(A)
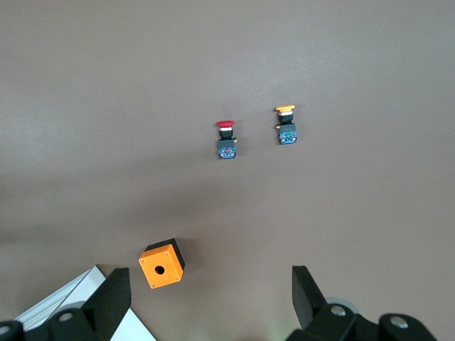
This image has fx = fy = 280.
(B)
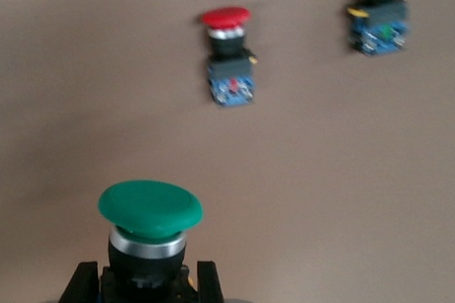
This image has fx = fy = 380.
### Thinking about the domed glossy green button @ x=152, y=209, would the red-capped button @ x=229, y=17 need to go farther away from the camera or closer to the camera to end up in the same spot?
Closer

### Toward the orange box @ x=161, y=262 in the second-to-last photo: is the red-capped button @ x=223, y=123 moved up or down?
Down

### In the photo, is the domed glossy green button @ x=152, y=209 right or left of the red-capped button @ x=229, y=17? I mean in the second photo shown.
Left

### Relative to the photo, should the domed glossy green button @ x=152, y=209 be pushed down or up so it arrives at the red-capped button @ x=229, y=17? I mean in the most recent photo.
Up

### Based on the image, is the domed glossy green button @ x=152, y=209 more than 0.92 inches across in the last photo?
Yes

